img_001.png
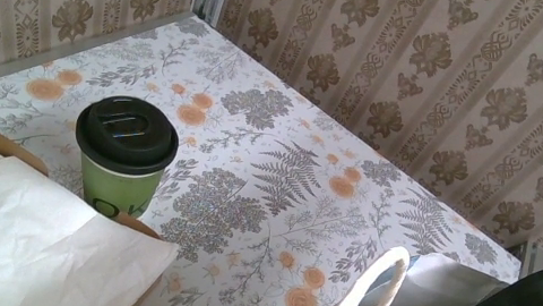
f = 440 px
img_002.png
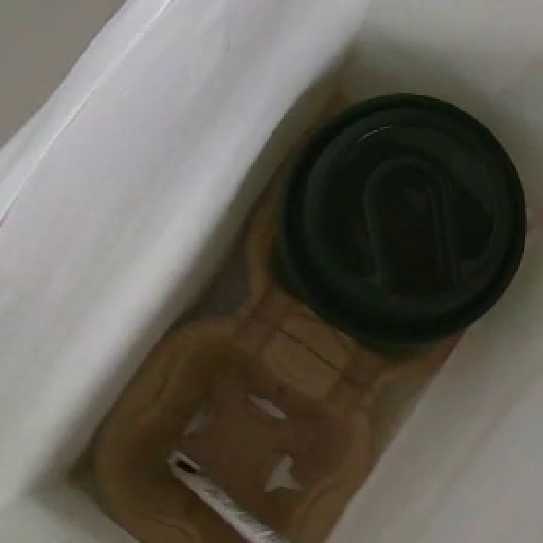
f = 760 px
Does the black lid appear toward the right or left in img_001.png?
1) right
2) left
2

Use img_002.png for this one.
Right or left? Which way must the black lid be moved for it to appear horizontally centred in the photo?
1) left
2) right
1

